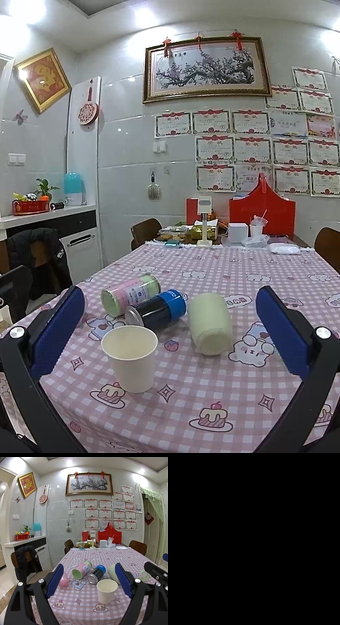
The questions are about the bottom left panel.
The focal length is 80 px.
farther from viewpoint the pink checked tablecloth located at column 85, row 609 vs the pink cup located at column 64, row 581 ... The pink cup.
3D dist the pink-and-green can located at column 82, row 571 to the pink cup located at column 64, row 581 ... 110 mm.
the surface at column 143, row 551 camera range ... 823 mm.
